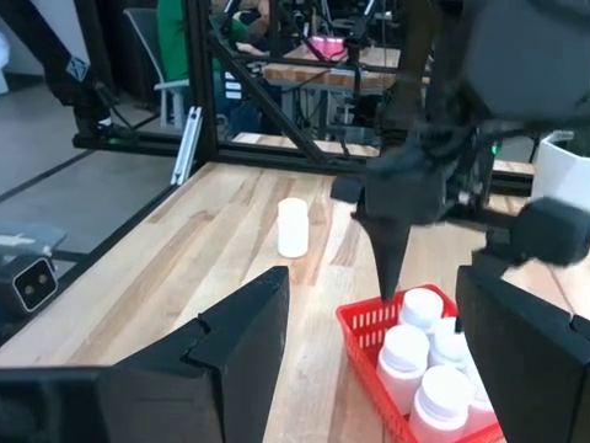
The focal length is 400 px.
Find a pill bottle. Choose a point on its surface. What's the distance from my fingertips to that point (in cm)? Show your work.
Where the fingertips would meet: pixel (383, 287), depth ≈ 10.9 cm
Pill bottle: pixel (422, 307), depth ≈ 35.8 cm
Ahead = object depth − fingertip depth = 35.8 − 10.9 = 24.9 cm
Right of the fingertips ≈ 5.9 cm
Down from the fingertips ≈ 6.0 cm
Straight-line distance = √(ahead² + right² + down²) = √(24.9² + 5.9² + 6.0²) = 26.3 cm
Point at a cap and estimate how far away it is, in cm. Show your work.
Location: (405, 346)
Opposite edges: (382, 348), (428, 348)
Size in pixels = 428 − 382 = 46 px
Real size ≈ 3.6 cm
Distance = focal length × real size ÷ size in pixels = 400 × 3.6 ÷ 46 = 31.3 cm
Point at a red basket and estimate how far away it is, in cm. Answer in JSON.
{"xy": [366, 318], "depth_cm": 38.6}
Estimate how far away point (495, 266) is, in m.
0.257
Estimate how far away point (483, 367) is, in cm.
9.2
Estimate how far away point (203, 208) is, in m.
0.626
